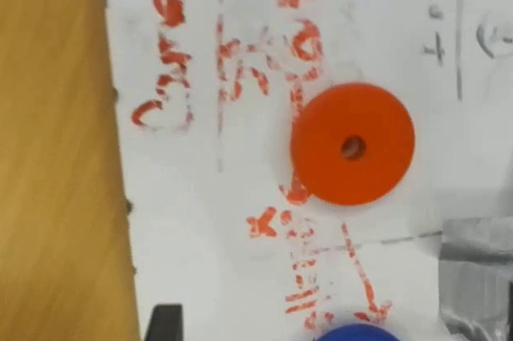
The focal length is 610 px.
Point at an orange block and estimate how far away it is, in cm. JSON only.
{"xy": [325, 170], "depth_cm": 18.5}
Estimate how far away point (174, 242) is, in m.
0.20
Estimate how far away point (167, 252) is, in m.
0.20
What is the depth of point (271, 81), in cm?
18.8
